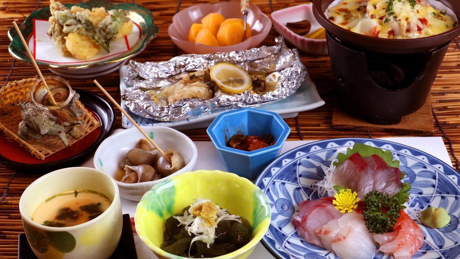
To fit around the ceramic teacup seen at (79, 234), the fingers should spread 8.2cm.
The maximum extent of the aluminum foil wrapper seen at (200, 61) is roughly 22.5cm.
Edge to edge, the blue hexagonal bowl seen at (247, 128) spans 7.7cm.
The longest measurement of the small white bowl seen at (129, 142) is around 10.1cm.
The bamboo skewer seen at (35, 63) is roughly 0.3cm across.
From the lens, the blue hexagonal bowl seen at (247, 128) is about 59.0cm away.
The distance from the camera to the bamboo skewer seen at (35, 63) is 54.5cm.
